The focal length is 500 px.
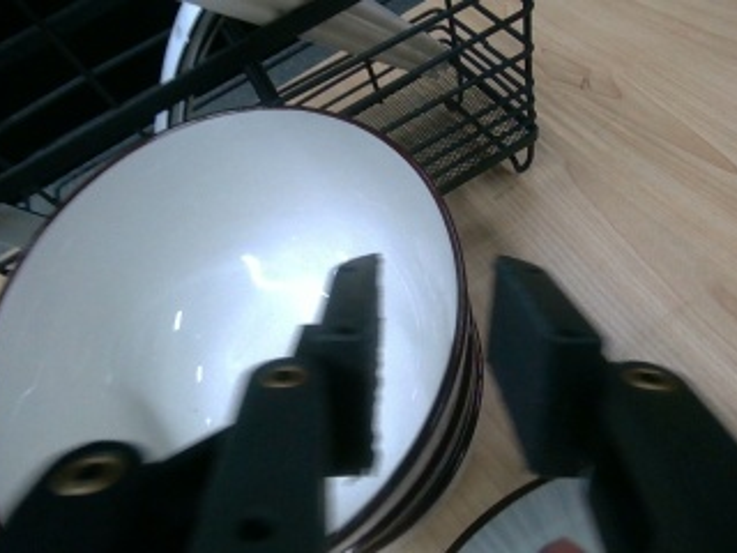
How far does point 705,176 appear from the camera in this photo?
225 millimetres

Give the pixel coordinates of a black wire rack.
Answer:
(452, 93)

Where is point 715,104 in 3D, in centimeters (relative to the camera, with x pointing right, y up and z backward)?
(17.4, 8.6, -24.3)

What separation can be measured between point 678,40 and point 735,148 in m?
0.083

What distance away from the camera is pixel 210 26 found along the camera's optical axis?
0.185 m

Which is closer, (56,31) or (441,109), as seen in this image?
(56,31)

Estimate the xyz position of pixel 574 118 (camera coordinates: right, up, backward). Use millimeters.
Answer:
(110, 84, -262)

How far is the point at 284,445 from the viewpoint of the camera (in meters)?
0.055

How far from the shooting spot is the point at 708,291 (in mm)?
199

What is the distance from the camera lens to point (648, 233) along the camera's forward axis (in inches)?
8.61

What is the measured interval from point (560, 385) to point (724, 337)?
0.157 metres

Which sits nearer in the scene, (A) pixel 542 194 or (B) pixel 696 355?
(B) pixel 696 355

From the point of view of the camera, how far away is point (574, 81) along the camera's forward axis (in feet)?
0.905

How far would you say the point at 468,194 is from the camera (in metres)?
0.256

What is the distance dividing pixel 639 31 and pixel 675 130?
0.080 m

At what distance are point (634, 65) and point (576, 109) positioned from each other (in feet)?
0.144

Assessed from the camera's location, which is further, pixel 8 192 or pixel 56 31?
pixel 56 31

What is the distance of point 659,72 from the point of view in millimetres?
263
